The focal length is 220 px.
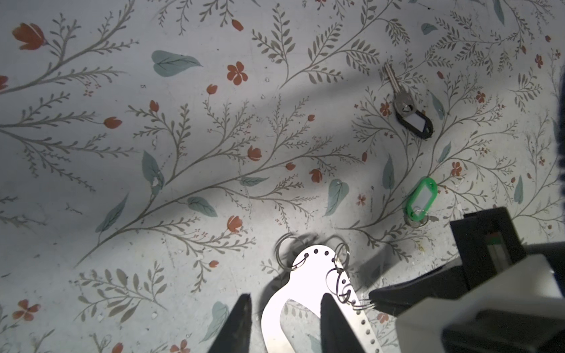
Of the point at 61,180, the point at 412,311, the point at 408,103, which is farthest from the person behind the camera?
the point at 408,103

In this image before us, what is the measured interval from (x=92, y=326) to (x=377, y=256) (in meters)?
0.220

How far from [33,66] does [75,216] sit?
9.1 cm

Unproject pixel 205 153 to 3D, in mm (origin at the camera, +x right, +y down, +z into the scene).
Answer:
(-57, -16, 169)

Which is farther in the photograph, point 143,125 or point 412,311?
point 143,125

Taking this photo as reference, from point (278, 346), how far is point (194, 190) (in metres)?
0.132

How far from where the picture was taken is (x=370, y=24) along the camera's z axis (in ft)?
0.716

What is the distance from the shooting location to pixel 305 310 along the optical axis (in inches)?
7.29

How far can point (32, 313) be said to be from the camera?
0.135 m

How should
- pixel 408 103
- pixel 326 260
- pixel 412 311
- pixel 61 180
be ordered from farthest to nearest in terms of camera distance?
pixel 408 103, pixel 326 260, pixel 61 180, pixel 412 311

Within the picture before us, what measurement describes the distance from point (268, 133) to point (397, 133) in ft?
0.427

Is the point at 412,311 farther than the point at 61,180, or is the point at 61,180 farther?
the point at 61,180

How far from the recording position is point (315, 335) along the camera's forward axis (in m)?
0.186

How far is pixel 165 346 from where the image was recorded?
0.155 meters

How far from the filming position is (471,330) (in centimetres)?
6.9

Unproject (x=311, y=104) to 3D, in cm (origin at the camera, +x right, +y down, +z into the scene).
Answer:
(2.5, -5.8, 19.6)

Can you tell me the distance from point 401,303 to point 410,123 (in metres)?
0.156

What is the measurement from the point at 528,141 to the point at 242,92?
1.173 ft

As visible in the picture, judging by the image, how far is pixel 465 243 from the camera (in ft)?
0.429

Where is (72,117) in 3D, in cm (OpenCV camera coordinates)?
(-13.5, -3.6, 14.6)

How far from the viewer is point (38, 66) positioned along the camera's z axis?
0.142 meters

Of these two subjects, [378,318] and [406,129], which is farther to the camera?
[406,129]

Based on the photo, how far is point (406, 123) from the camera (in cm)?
22.2
